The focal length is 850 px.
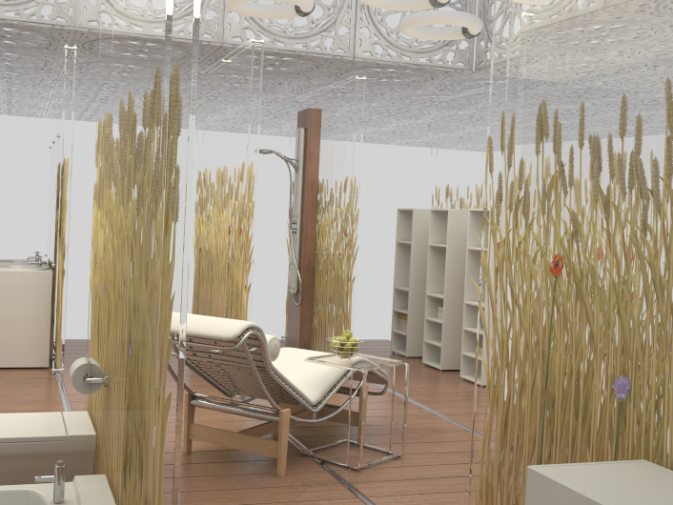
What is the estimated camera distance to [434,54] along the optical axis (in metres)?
8.02

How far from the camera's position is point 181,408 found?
2.18 meters

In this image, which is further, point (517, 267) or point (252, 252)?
point (252, 252)

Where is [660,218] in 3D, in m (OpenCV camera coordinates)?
(0.84, -0.09, 2.26)

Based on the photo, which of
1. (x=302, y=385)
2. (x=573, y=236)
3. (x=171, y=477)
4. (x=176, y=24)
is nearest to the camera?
(x=171, y=477)

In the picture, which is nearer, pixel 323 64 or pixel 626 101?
pixel 626 101

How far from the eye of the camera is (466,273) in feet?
24.2

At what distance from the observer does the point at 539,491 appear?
2.09 meters

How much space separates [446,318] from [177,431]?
5.73m

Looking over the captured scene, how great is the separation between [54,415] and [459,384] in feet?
14.1

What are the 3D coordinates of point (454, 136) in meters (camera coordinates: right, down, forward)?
(1.15, -1.13, 8.36)

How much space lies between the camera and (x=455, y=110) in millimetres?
8361

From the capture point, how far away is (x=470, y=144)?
8073mm

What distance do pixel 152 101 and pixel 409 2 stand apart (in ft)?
15.5

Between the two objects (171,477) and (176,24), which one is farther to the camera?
(176,24)

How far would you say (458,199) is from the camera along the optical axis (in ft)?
27.0

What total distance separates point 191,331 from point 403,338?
4.93 m

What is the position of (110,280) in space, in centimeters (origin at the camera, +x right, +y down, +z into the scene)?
(-83, 10, 307)

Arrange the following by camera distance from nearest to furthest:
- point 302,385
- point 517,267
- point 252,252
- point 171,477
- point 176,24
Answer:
1. point 171,477
2. point 176,24
3. point 517,267
4. point 302,385
5. point 252,252

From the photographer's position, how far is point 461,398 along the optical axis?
658 cm

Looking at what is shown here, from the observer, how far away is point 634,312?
2339 millimetres

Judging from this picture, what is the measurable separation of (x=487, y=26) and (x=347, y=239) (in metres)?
2.43

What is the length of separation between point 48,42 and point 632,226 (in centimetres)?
629
